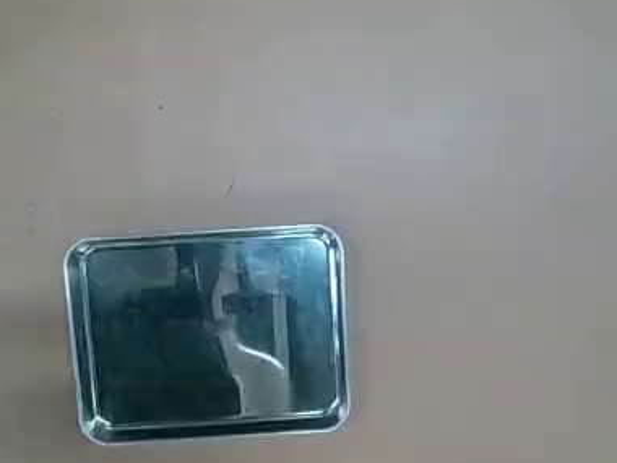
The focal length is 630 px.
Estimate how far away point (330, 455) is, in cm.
64.2
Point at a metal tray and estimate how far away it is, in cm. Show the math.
Location: (210, 333)
Edge pixels: (72, 343), (343, 325)
Size in the image = √((343 - 72)² + (343 - 325)²) = 272 px
True size ≈ 26.6 cm
Distance = focal length · true size / size in the image = 630 · 26.6 / 272 = 61.6 cm
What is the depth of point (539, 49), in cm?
59.7
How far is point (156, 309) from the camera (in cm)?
61.2
